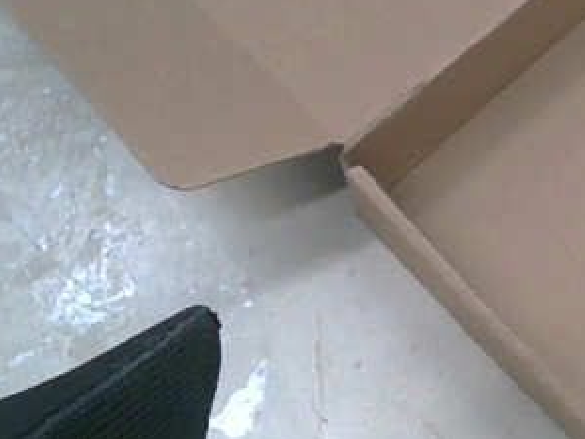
> distance from camera to the spot at pixel 471,0, in centimetres?
30.4 cm
> distance from camera to the spot at pixel 372,295, in centimetres?
33.7 cm
> distance from camera to the spot at pixel 85,149, in centimetres?
36.6 cm
